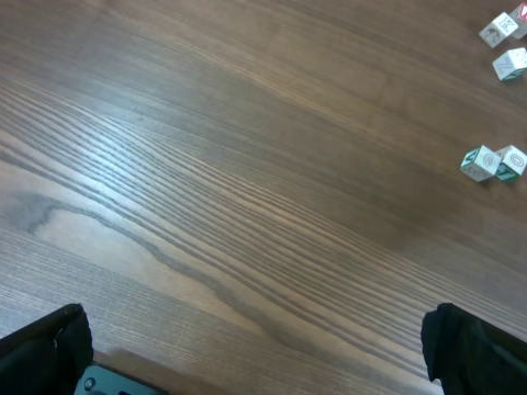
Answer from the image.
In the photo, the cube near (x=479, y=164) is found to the right of the gripper.
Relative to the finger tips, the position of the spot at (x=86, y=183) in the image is higher.
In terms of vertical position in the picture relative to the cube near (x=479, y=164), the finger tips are further down.
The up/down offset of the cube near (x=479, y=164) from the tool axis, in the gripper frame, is 3.2 in down.
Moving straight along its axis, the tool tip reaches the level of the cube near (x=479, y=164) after 13.4 in.
